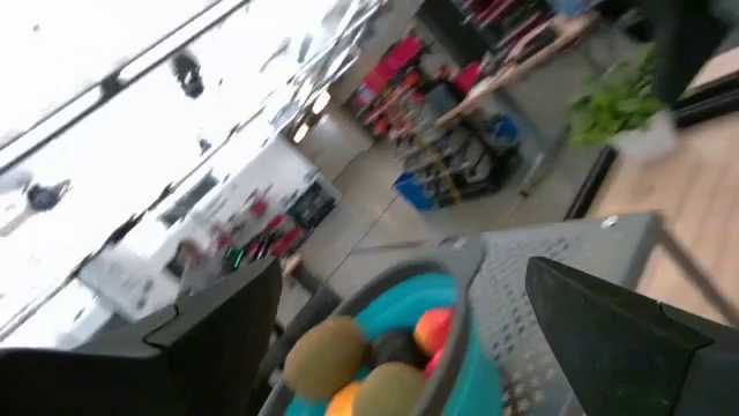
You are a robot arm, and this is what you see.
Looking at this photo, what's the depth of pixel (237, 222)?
~4637 millimetres

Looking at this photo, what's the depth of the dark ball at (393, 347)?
~279 millimetres

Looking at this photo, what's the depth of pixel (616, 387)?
~74 millimetres

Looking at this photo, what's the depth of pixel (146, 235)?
~3954 millimetres

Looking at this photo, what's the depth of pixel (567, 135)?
~2870 millimetres

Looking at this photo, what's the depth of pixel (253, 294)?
~87 millimetres

